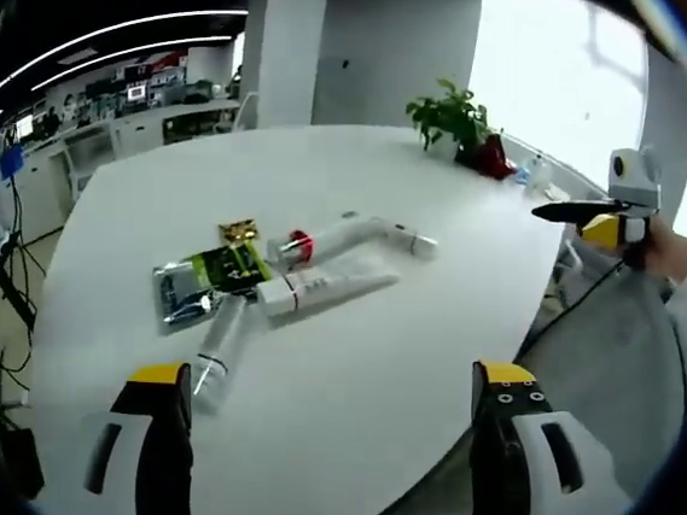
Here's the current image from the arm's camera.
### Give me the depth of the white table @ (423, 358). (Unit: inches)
roughly 10.3 in

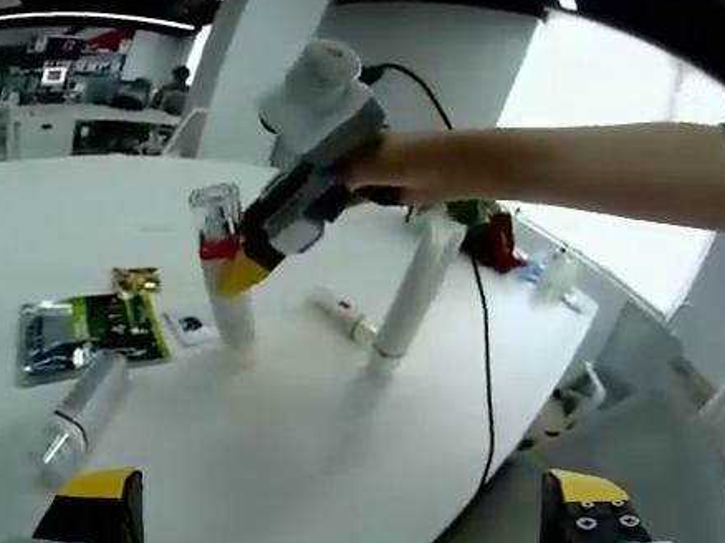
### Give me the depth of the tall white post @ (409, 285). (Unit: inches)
roughly 13.6 in

